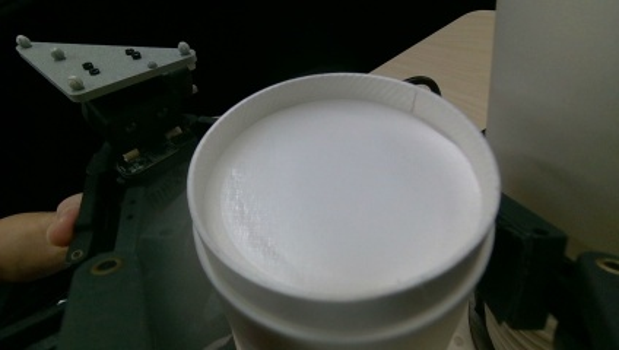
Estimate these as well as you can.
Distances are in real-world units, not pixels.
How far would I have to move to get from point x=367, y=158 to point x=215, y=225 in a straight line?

About 0.039 meters.

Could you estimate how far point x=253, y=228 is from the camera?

About 0.069 meters.

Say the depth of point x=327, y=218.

About 0.069 meters.

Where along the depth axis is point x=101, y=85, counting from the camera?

About 0.143 meters.

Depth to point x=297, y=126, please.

About 0.087 meters.

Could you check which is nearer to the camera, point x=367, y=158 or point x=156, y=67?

Point x=367, y=158.

